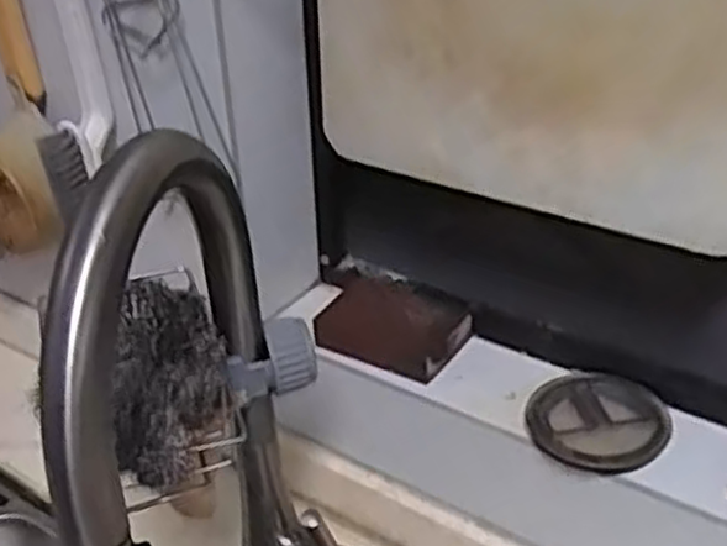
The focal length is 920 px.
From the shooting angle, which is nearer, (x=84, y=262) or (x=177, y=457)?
(x=84, y=262)

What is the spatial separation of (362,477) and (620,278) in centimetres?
23.0

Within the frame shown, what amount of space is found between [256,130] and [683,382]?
327 mm

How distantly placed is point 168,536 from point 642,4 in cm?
48.1

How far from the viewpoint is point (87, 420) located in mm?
332

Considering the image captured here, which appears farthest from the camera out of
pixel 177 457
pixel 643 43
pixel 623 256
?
pixel 623 256

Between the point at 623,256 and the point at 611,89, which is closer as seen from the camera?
the point at 611,89

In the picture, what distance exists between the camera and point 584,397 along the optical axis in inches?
23.67

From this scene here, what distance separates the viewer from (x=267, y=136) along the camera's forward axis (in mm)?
660

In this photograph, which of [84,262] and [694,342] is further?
[694,342]

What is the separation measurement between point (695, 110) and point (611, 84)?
0.136 ft

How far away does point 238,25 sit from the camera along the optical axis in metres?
0.588

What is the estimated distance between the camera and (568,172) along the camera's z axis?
51.9 centimetres

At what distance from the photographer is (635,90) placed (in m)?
0.484

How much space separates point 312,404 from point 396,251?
0.135 metres

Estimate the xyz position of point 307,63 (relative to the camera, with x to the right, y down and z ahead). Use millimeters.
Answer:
(-38, -134, 614)

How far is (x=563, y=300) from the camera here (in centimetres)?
66.4

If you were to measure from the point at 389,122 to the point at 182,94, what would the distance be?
13.8 cm

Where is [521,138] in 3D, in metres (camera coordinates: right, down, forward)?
(0.083, -0.071, 0.522)

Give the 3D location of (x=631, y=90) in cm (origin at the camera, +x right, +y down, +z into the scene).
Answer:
(13.0, -8.8, 48.4)

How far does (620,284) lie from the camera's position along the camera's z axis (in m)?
0.640

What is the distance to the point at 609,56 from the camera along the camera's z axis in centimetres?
48.4

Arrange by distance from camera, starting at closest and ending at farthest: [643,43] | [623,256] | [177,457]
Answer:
[177,457]
[643,43]
[623,256]
